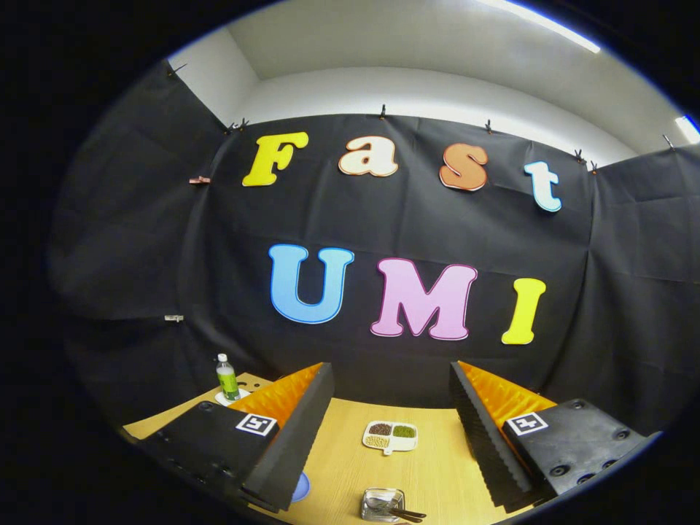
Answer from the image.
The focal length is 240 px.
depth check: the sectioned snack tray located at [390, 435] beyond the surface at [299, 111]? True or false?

False.

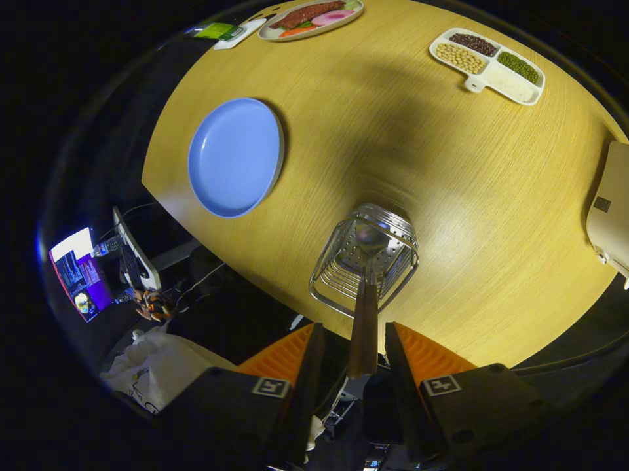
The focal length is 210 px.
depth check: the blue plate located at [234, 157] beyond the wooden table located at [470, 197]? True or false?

True.

